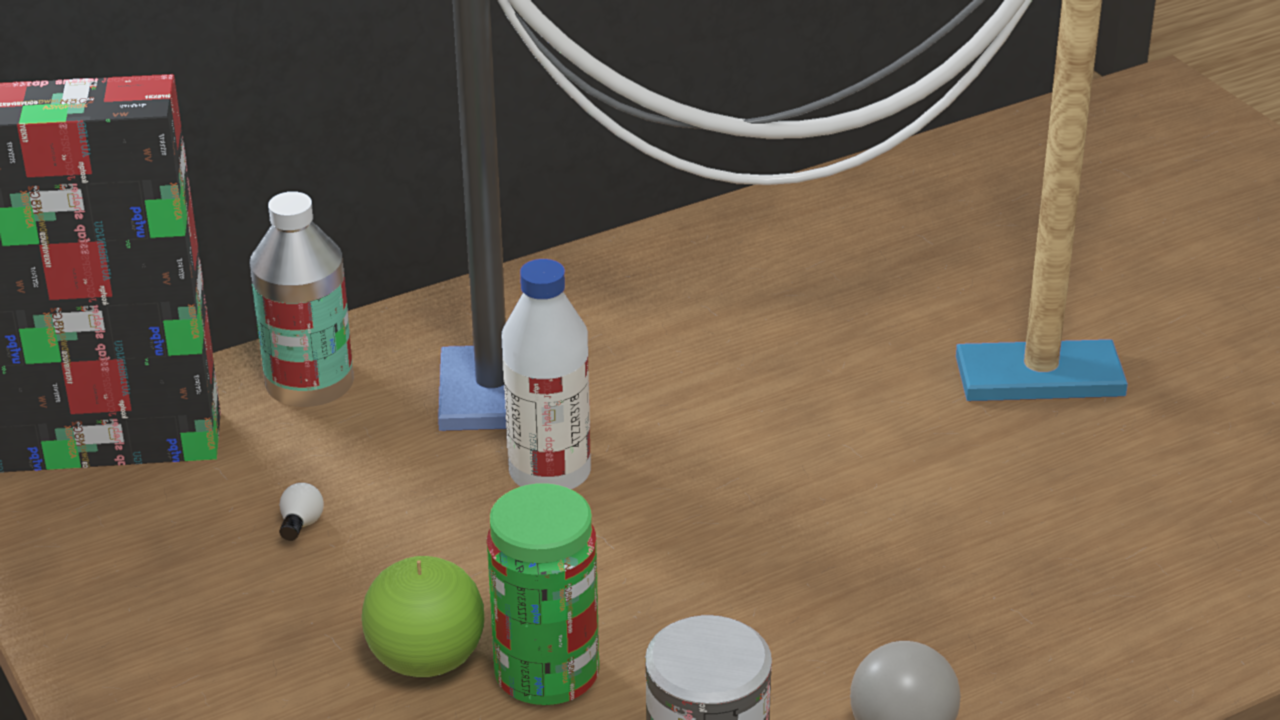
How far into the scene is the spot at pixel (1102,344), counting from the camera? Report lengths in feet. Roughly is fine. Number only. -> 6
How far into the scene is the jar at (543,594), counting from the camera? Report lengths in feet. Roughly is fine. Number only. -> 5
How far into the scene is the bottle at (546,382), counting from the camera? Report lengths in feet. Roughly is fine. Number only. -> 5
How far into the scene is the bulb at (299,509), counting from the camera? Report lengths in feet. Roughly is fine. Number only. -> 5
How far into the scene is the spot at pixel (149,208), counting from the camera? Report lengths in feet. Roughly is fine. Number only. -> 5
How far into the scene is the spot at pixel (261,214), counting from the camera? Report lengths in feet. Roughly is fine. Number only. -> 7
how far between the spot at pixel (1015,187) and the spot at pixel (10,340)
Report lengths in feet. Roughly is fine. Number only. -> 3
